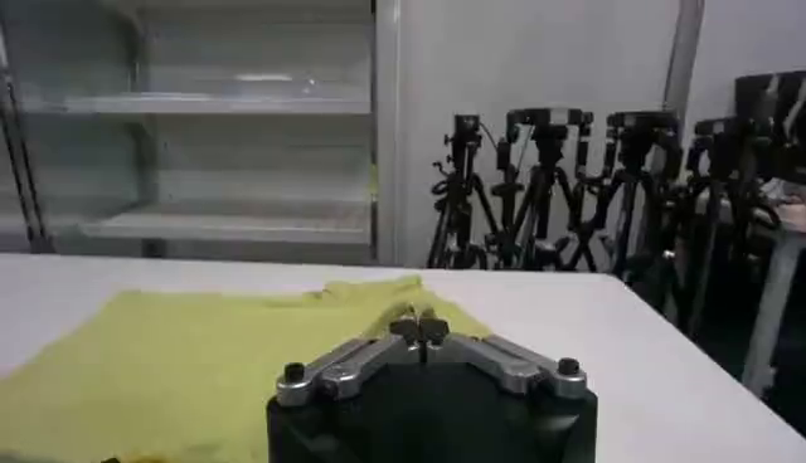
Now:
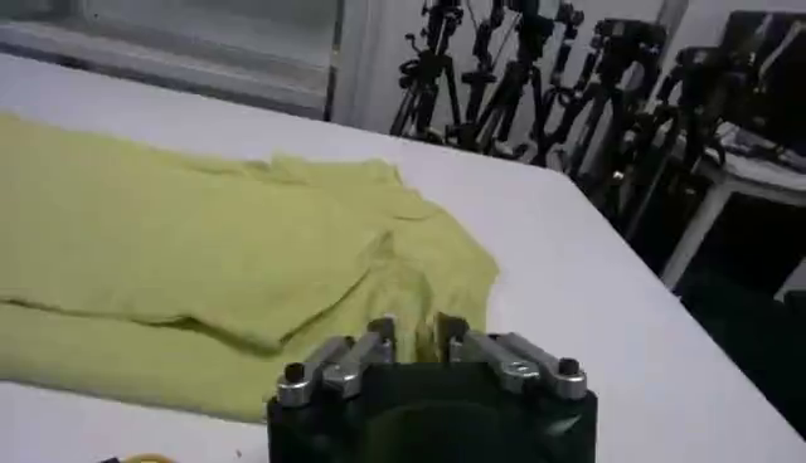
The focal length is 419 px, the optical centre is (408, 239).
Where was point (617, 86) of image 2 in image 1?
[643, 168]
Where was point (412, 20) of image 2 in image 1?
[436, 151]
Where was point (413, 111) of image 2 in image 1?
[451, 228]
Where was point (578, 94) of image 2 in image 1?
[607, 182]
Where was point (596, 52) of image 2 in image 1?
[614, 141]
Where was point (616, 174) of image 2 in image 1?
[666, 253]
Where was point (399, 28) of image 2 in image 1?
[426, 159]
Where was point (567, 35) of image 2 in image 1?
[582, 134]
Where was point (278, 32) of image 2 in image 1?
[321, 181]
